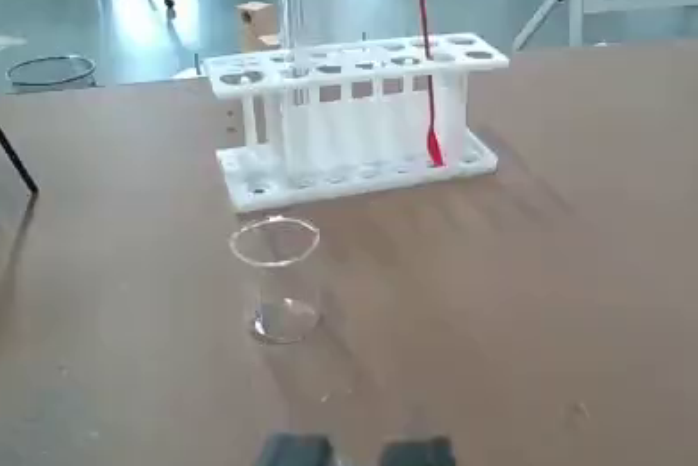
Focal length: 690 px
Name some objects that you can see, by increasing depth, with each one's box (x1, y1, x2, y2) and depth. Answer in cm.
- clear glass beaker: [230, 216, 320, 343]; 39.6 cm
- white test tube rack: [204, 34, 509, 212]; 52.0 cm
- cardboard box: [237, 2, 278, 52]; 236.6 cm

